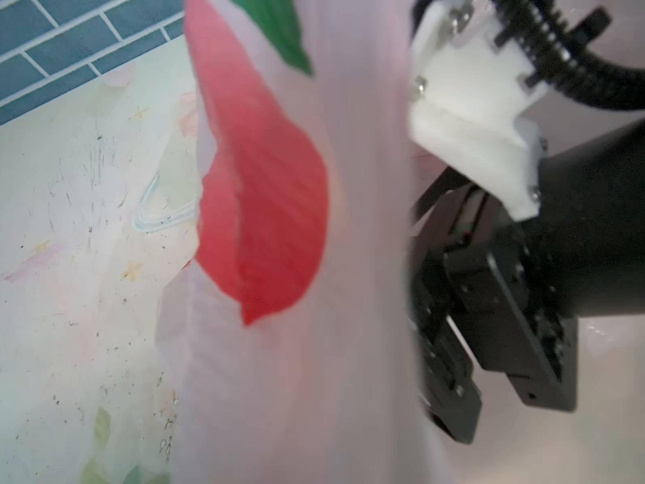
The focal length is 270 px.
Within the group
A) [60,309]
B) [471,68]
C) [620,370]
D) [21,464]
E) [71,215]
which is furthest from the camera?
[71,215]

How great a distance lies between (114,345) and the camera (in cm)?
24.3

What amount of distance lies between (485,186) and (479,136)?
1.5cm

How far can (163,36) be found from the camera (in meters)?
0.43

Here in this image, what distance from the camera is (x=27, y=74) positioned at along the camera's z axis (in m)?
0.39

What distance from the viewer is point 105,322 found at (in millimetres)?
252

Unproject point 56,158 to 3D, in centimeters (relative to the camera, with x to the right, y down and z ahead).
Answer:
(-34.6, -10.2, 35.0)

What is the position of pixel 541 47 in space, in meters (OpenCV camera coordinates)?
(0.054, -0.045, 0.072)

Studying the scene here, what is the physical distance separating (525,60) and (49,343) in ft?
1.27

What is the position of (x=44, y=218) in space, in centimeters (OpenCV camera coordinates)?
(-32.8, -2.6, 31.3)

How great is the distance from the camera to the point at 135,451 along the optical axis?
0.674ft

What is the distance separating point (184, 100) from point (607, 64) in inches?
15.80

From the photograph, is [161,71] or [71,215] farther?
[161,71]

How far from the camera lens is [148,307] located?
0.25m

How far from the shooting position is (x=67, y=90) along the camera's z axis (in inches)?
16.76

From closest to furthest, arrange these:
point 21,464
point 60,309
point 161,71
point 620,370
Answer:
point 620,370 < point 21,464 < point 60,309 < point 161,71

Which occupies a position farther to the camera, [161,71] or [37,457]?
[161,71]

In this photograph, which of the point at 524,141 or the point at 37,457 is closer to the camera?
the point at 524,141

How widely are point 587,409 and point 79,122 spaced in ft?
1.98

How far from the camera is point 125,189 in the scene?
0.31 m

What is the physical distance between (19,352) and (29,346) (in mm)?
10

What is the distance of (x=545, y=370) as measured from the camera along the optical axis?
3.45 inches
